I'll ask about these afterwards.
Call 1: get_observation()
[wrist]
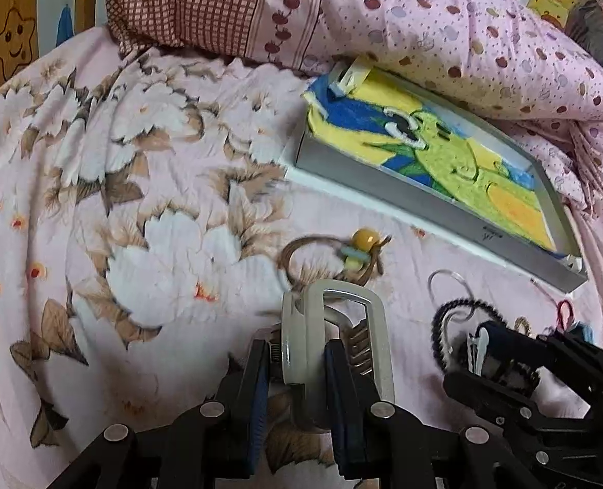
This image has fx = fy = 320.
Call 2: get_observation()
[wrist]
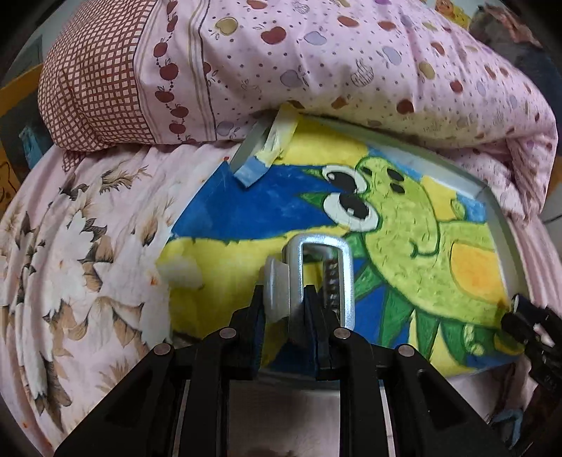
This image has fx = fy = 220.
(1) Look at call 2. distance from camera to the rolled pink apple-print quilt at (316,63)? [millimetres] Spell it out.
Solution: One hundred thirty-one millimetres
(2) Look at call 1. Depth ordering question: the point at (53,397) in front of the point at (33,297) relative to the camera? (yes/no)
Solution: Yes
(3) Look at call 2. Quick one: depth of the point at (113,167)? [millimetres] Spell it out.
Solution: Two hundred one millimetres
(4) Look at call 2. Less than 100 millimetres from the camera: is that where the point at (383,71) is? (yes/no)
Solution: No
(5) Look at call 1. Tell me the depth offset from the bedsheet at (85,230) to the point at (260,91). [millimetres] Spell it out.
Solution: One hundred seventy millimetres
